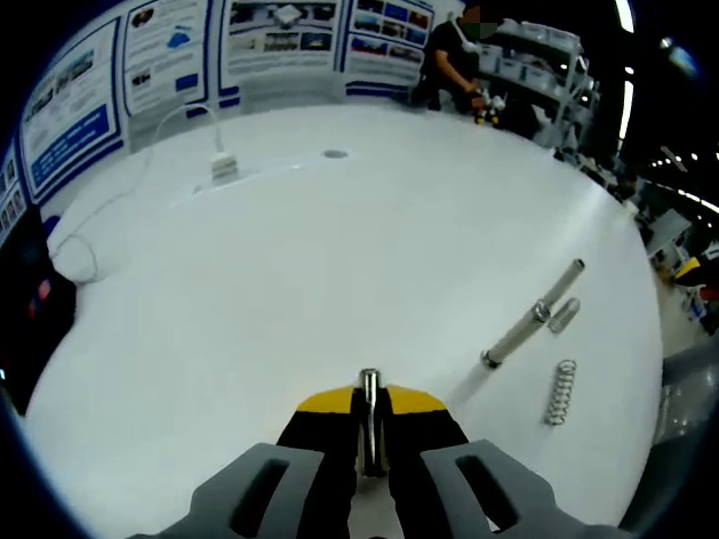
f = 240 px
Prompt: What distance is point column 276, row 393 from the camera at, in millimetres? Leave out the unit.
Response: 115

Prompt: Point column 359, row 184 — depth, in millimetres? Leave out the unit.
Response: 282

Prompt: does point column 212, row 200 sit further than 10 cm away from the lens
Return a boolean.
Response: true

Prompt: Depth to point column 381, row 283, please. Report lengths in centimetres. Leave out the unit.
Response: 17.6

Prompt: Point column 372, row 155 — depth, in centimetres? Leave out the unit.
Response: 36.2

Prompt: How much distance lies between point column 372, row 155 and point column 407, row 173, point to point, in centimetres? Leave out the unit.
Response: 7.6

